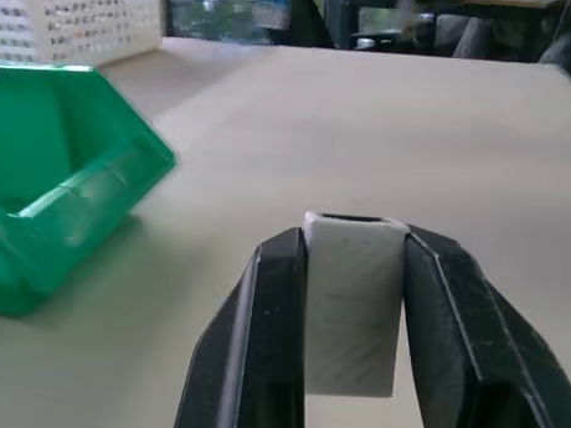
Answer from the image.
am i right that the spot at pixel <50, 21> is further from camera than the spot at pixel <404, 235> yes
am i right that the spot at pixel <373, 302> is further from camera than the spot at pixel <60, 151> no
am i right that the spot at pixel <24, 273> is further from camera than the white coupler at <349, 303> yes
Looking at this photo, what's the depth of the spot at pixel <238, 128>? around 39.3 cm
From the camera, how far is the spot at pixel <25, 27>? around 44.5 cm
